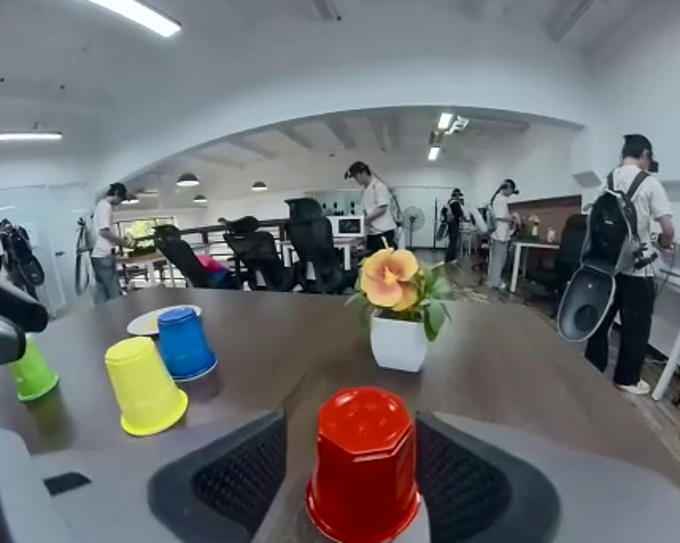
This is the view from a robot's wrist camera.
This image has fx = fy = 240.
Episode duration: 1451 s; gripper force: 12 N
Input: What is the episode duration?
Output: The episode duration is 1451 s.
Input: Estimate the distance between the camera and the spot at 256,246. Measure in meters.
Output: 1.92 m
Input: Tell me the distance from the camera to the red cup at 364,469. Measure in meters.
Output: 0.08 m
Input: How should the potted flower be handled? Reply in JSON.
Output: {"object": "potted flower", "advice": "Grip the pot gently, keep it upright and avoid squeezing the petals or leaves."}
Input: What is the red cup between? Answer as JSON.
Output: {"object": "red cup", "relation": "between", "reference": "the two gripper fingers"}
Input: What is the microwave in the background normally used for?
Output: Heating food
